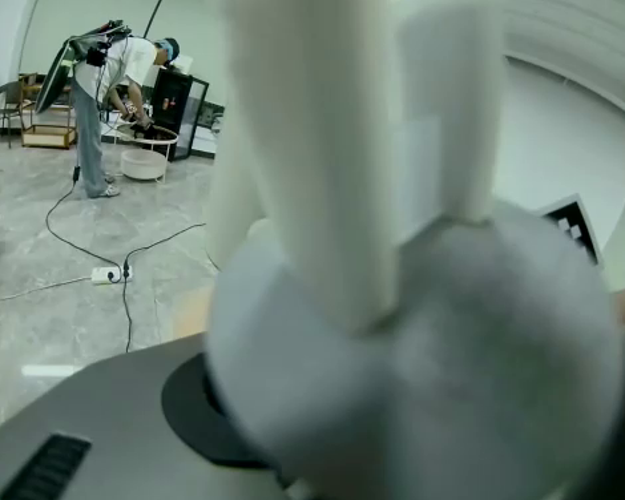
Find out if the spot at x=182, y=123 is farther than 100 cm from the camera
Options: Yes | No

Yes

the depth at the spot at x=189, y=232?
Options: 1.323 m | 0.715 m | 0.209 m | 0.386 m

1.323 m

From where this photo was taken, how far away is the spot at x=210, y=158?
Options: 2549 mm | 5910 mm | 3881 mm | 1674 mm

2549 mm

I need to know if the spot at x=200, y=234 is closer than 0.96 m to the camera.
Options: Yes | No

No

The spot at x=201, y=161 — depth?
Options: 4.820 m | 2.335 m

2.335 m

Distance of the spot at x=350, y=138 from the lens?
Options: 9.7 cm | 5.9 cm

5.9 cm

